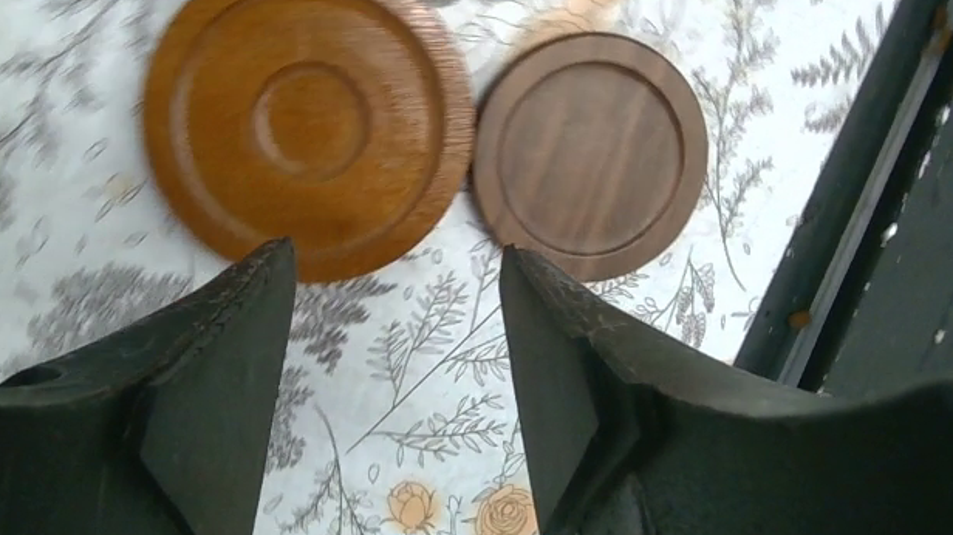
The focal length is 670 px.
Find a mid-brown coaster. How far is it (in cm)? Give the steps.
Position in the image: (593, 143)
Endpoints: (485, 102), (695, 202)
Size in pixels = √((695 − 485)² + (202 − 102)²) = 233 px
Real size ≈ 8.8 cm
Depth = focal length × real size / size in pixels = 670 × 8.8 / 233 = 25.3 cm
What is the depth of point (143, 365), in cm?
8.0
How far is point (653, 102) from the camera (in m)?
0.240
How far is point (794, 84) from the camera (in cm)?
25.1
